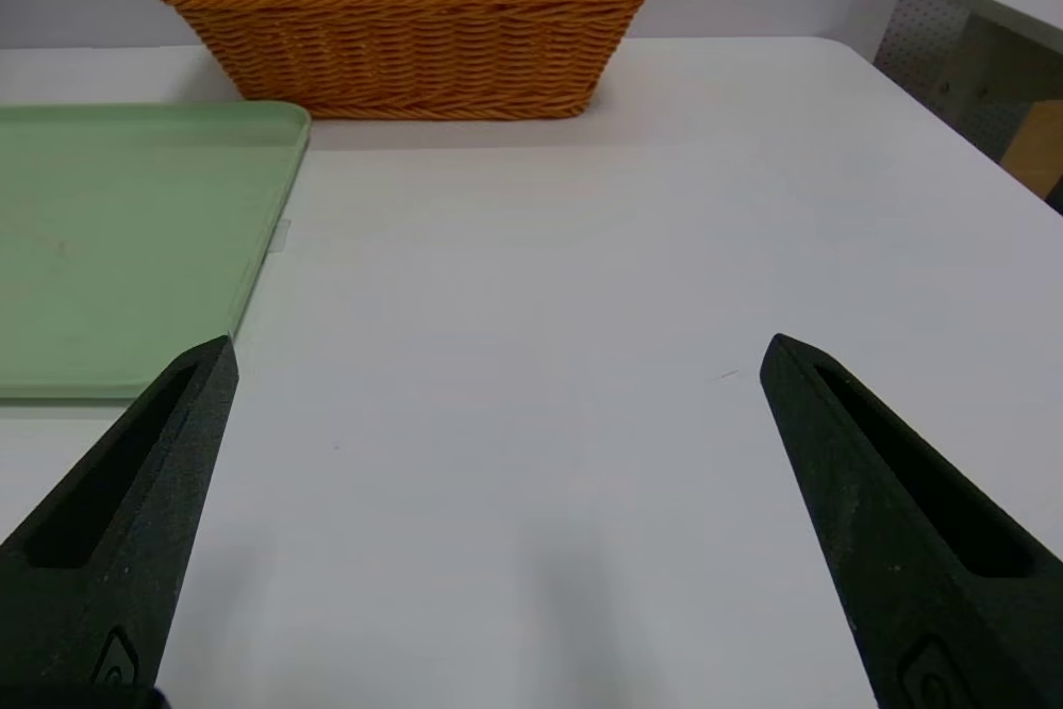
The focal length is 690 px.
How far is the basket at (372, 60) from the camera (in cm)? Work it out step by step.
Physical span ≈ 23.6 cm
Opposite edges: (217, 60), (608, 60)
Span in the image = 608 - 217 = 391 px
Distance from the camera = focal length · physical span / span in the image = 690 · 23.6 / 391 = 41.6 cm
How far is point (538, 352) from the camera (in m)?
0.281
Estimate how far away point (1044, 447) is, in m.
0.237
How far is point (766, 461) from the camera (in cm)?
23.7
